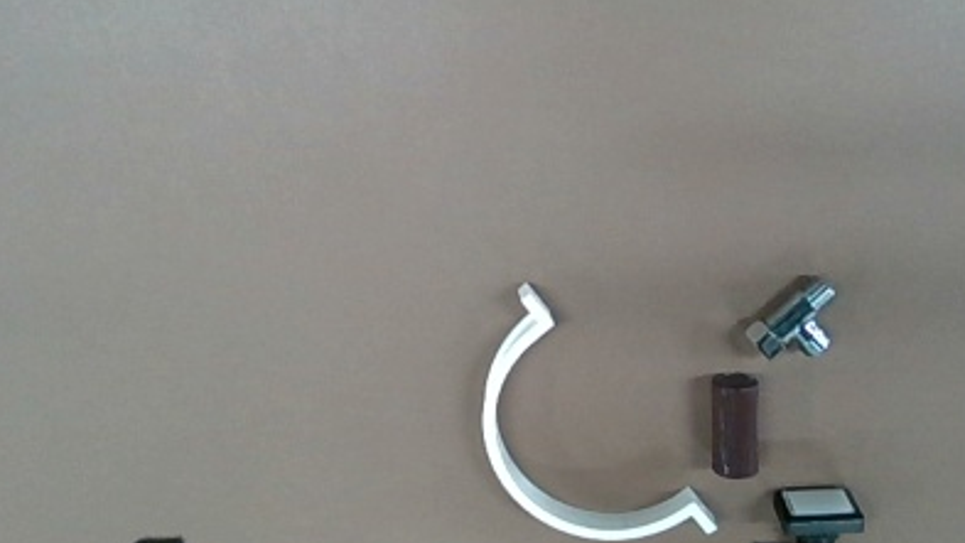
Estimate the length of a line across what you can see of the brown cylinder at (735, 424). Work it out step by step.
Actual size ~ 6.6 cm
Edges: (735, 374), (735, 477)
Size in pixels = 477 - 374 = 103 px
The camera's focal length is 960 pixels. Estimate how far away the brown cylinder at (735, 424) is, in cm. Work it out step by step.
Depth = focal length * actual size / size in pixels = 960 * 6.6 / 103 = 61.5 cm
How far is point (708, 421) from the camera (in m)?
0.62
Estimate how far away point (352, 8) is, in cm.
56.8
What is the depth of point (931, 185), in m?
0.59
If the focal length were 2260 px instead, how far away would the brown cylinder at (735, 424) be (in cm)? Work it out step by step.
Depth = focal length * actual size / size in pixels = 2260 * 6.6 / 103 = 144.8 cm
